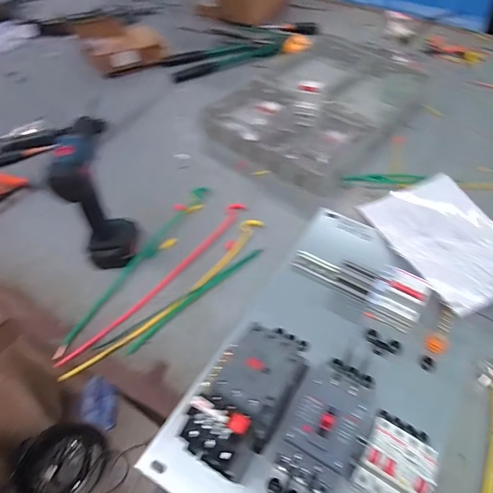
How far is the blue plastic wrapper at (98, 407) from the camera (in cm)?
60.7
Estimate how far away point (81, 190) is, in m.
0.555
